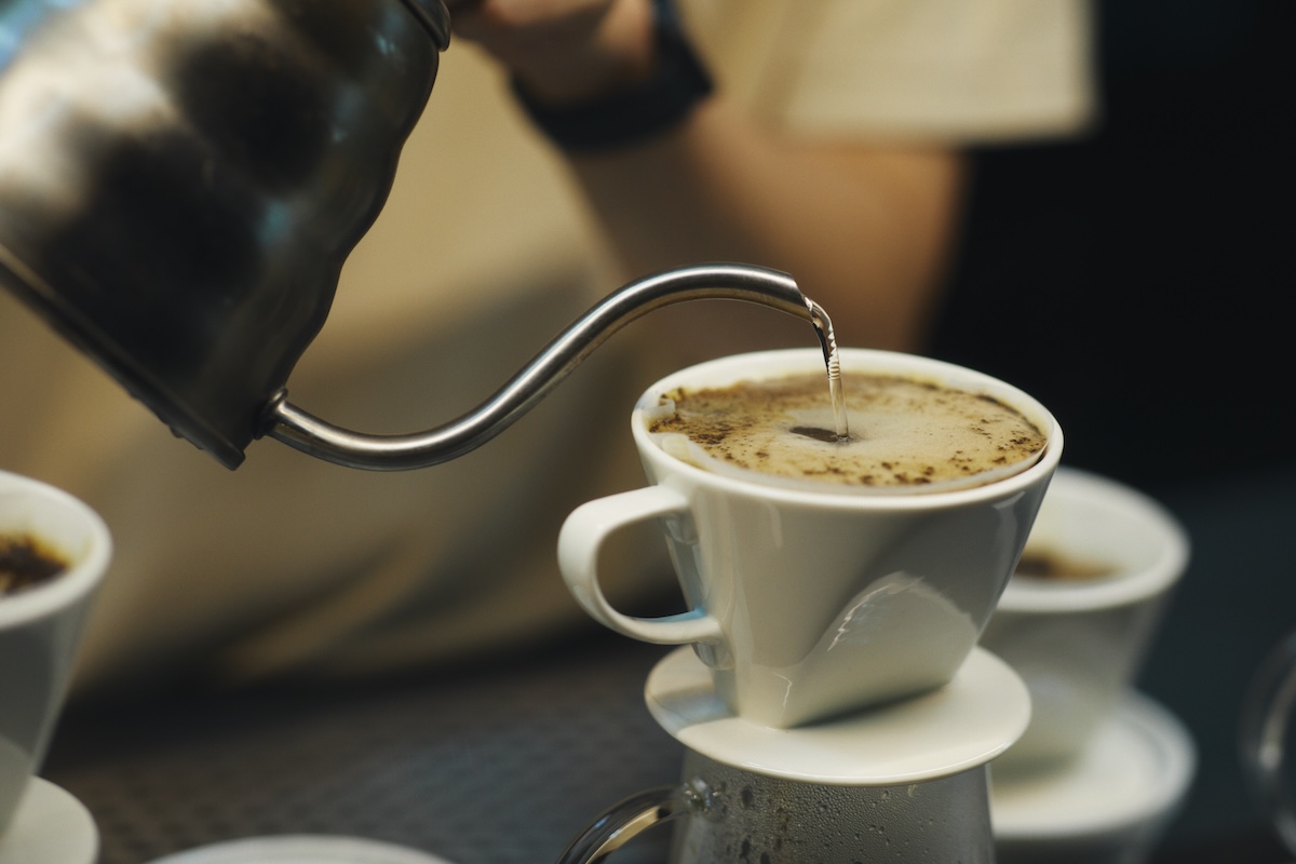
<question>I'd like the distance from the camera to the white ceramic rim at column 851, row 364.</question>
<answer>Around 57.9 centimetres</answer>
<question>If I'm looking through this camera, how far away is the white saucer at column 851, row 738?</question>
<answer>Around 51.9 centimetres</answer>
<question>the white cup at column 815, row 559 how wide</question>
<answer>Around 12.0 centimetres</answer>
<question>Check the length of the white ceramic rim at column 851, row 364.</question>
<answer>Around 12.6 centimetres</answer>
<question>If I'm looking through this camera, how far away is the stainless steel kettle spout?</question>
<answer>Around 49.3 centimetres</answer>
